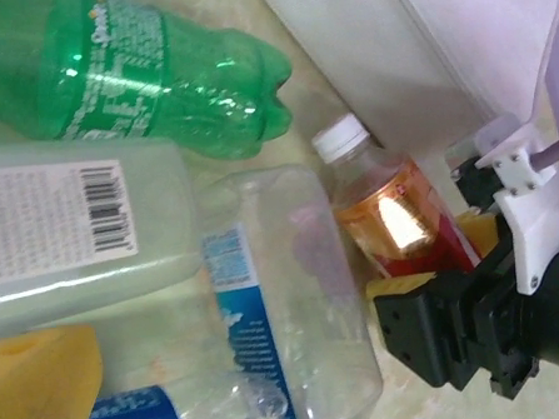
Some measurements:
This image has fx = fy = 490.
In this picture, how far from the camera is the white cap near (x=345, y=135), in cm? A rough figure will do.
Maybe 28cm.
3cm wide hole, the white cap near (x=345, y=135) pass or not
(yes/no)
yes
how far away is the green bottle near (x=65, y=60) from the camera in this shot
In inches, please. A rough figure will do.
Estimated at 6in.
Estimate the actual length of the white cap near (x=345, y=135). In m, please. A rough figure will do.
Around 0.03m long.
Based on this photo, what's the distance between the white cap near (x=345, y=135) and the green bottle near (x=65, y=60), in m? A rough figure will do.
Straight line: 0.15m.
